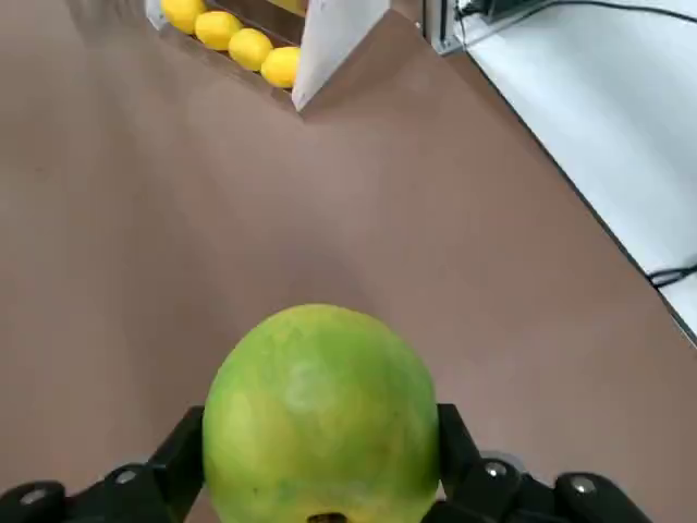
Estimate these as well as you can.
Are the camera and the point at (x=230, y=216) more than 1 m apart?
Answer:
no
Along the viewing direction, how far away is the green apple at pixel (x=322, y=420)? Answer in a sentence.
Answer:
The camera is separated from the green apple at pixel (x=322, y=420) by 0.108 m.
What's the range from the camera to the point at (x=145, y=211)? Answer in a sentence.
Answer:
The image puts the point at (x=145, y=211) at a depth of 0.618 m.
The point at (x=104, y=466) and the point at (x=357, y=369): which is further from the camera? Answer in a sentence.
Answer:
Comparing the point at (x=357, y=369) and the point at (x=104, y=466), the more distant object is the point at (x=104, y=466).
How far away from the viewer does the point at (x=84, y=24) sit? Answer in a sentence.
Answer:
Measured from the camera, the point at (x=84, y=24) is 0.788 m away.
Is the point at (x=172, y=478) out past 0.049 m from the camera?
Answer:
yes
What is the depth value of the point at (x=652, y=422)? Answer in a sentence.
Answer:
In camera coordinates, the point at (x=652, y=422) has a depth of 0.432 m.
